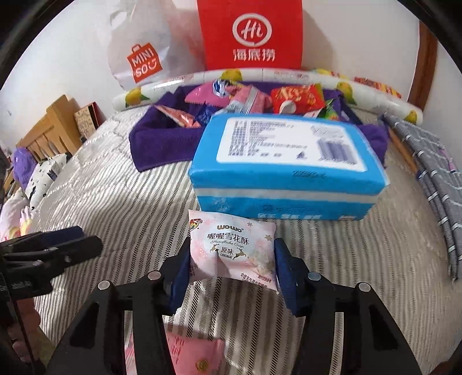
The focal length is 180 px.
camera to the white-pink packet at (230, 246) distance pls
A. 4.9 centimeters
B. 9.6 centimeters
B. 9.6 centimeters
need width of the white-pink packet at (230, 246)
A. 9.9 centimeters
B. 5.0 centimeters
B. 5.0 centimeters
